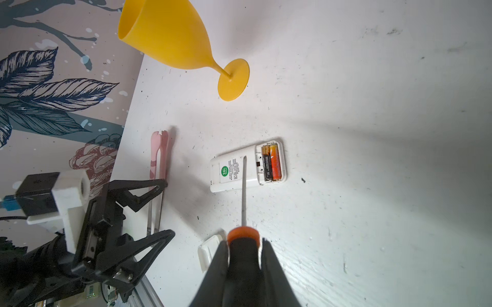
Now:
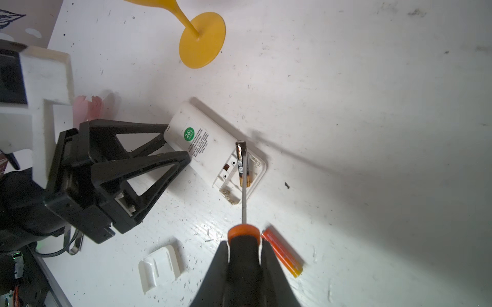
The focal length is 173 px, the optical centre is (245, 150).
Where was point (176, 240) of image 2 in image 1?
[223, 231]
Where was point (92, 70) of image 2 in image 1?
[160, 113]
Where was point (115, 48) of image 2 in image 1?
[174, 95]
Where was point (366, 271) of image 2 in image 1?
[373, 244]
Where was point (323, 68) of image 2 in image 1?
[323, 86]
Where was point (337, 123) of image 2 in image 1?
[338, 126]
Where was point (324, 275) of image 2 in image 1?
[338, 250]
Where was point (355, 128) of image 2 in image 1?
[353, 129]
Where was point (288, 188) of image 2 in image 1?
[304, 182]
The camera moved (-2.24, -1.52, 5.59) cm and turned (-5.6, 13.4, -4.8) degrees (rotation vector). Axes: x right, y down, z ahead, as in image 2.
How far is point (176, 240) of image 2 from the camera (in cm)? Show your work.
Same point in image 1: (223, 231)
Lens distortion: small, but non-square pixels can throw off triangulation
Depth ≈ 20.7 cm
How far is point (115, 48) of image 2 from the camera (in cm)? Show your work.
Same point in image 1: (174, 95)
Lens distortion: small, but non-square pixels can throw off triangulation
Depth ≈ 31.4 cm
